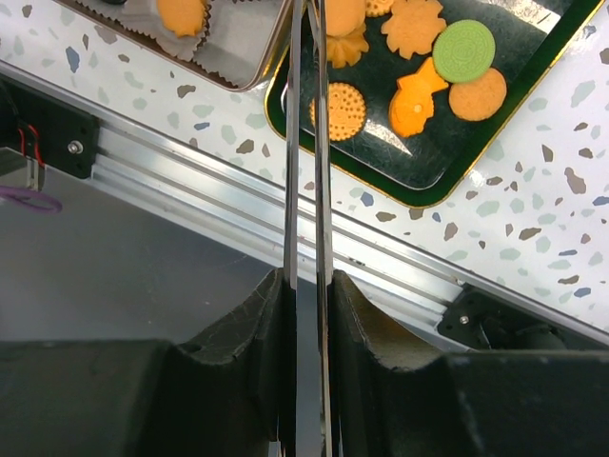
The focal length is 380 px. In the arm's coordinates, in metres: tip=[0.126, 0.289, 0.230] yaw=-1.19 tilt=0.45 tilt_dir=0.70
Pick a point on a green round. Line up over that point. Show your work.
Green round: at (463, 48)
Where the gripper would land: (346, 152)
Gap right in the image ≈ 0.087 m
Gap up in the image ≈ 0.087 m
Image right, in the arm's axes = (cos(yaw), sin(yaw)) = (cos(-1.19), sin(-1.19)) = (0.372, -0.928)
Image up, in the arm's axes = (-sin(yaw), cos(yaw)) = (0.928, 0.372)
Move = gap right × image right + gap up × image up = 0.087 × (0.372, -0.928) + 0.087 × (0.928, 0.372) = (0.113, -0.048) m
Goal = tip + move = (0.126, 0.289) + (0.113, -0.048) = (0.239, 0.241) m
Length of the move = √(0.113² + (-0.048)²) = 0.123 m
Already lined up (within 0.02 m)? 0.123 ≥ 0.02, so no
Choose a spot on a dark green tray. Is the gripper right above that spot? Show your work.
Dark green tray: at (417, 168)
Where the gripper would land: (346, 152)
Gap right in the image ≈ 0.066 m
Gap up in the image ≈ -0.013 m
Image right, in the arm's axes = (cos(yaw), sin(yaw)) = (cos(-1.19), sin(-1.19)) = (0.372, -0.928)
Image up, in the arm's axes = (-sin(yaw), cos(yaw)) = (0.928, 0.372)
Move = gap right × image right + gap up × image up = 0.066 × (0.372, -0.928) + (-0.013) × (0.928, 0.372) = (0.012, -0.066) m
Goal = tip + move = (0.126, 0.289) + (0.012, -0.066) = (0.138, 0.223) m
Length of the move = √(0.012² + (-0.066)²) = 0.067 m
Lined up (within 0.02 m)? 0.067 ≥ 0.02, so no
